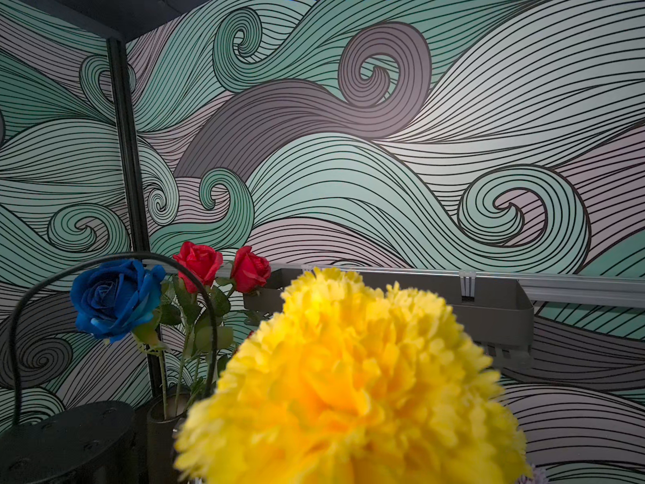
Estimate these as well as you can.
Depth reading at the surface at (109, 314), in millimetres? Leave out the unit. 239
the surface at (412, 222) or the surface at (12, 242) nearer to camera surface at (412, 222)
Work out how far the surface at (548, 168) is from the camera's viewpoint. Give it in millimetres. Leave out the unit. 369
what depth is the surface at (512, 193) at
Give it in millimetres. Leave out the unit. 393
